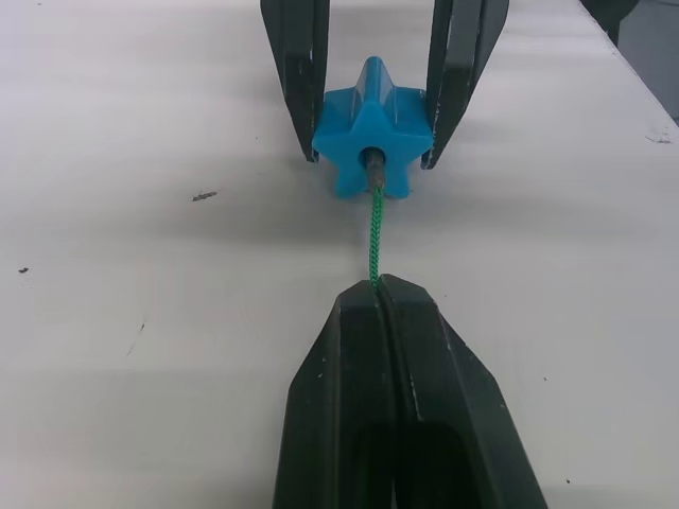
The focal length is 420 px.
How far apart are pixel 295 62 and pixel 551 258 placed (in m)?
0.085

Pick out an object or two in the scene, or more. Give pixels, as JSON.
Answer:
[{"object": "lace", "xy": [373, 228]}]

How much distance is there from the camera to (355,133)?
107mm

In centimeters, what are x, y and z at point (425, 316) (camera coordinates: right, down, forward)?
(1.5, 1.1, 7.3)

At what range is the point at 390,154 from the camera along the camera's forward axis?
0.364 ft

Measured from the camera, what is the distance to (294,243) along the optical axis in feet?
0.378

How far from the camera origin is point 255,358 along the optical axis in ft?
0.306

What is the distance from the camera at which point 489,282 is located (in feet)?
0.346

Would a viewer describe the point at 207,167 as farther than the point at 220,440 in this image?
Yes

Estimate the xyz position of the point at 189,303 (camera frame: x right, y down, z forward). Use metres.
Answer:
(-0.037, 0.012, 0.103)

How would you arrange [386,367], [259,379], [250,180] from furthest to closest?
[250,180]
[259,379]
[386,367]

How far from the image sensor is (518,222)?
0.119m

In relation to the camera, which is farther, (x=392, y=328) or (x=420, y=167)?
(x=420, y=167)

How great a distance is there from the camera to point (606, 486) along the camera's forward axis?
7.7 cm

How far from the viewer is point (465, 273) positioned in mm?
108

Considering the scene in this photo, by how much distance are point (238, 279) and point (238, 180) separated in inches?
1.55

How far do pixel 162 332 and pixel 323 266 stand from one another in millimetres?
42
